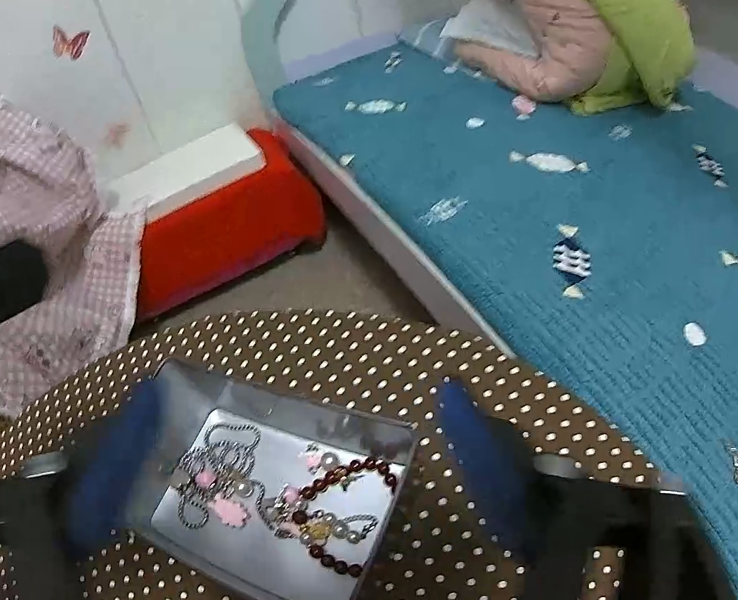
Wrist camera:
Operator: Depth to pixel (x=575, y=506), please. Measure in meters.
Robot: Approx. 0.072m.
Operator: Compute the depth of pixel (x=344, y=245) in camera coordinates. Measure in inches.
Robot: Approx. 54.5in.
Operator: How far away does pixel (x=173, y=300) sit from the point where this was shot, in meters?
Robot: Approx. 1.211m.
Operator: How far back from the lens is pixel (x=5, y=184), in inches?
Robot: Approx. 27.8in.
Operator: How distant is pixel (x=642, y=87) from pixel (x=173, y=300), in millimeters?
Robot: Approx. 1485mm.
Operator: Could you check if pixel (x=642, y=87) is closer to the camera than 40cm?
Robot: No.
